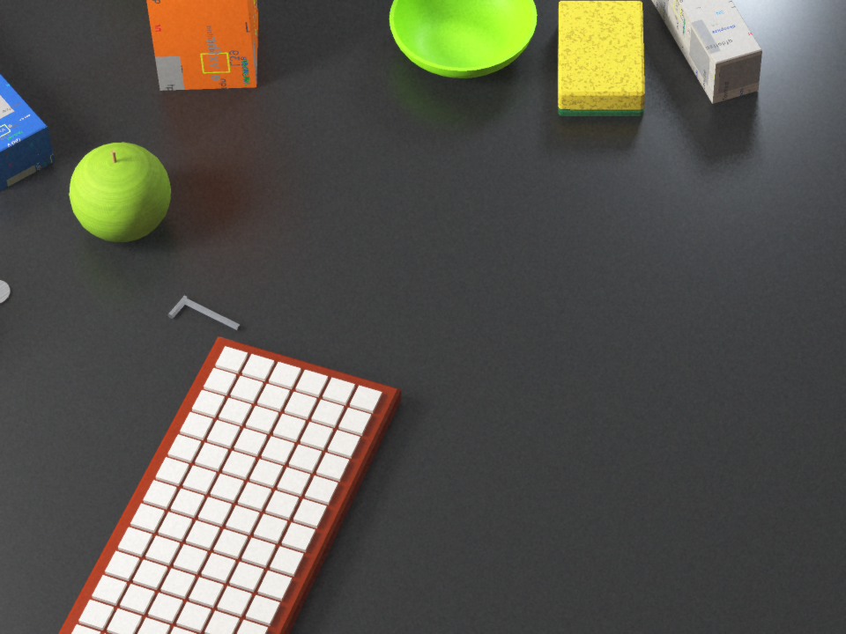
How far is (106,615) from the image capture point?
1.688m

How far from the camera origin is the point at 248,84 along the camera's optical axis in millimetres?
1977

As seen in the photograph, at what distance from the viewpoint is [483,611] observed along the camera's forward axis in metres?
1.702

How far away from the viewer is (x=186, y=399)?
1792mm

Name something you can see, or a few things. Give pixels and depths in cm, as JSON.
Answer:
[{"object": "bowl", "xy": [463, 33], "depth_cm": 200.2}]

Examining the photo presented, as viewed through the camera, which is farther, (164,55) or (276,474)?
(164,55)

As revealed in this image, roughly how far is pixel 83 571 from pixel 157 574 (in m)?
0.054

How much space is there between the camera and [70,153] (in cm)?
194.6

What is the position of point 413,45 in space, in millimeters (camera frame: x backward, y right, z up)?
(-1990, -7, 196)

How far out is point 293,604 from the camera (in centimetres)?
169.3

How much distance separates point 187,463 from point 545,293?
275 millimetres

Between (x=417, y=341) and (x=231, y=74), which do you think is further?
(x=231, y=74)

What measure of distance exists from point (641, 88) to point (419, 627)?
454mm

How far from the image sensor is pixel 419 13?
2.007 metres

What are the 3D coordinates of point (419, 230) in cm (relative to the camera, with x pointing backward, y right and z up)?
(-189.4, -0.2, 6.0)

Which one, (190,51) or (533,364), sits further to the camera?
(190,51)

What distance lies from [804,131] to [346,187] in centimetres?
32.5

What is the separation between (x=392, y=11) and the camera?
1.983 m
